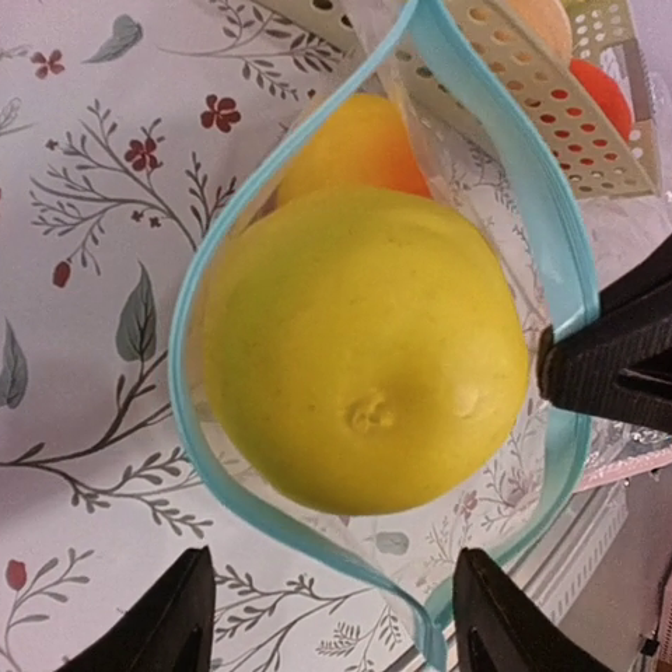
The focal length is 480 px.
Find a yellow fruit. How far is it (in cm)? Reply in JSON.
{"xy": [367, 350], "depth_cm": 8.0}
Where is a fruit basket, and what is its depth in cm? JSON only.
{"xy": [604, 164], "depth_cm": 22.8}
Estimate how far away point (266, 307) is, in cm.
8.3
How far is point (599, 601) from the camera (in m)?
0.376
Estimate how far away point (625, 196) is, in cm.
25.2
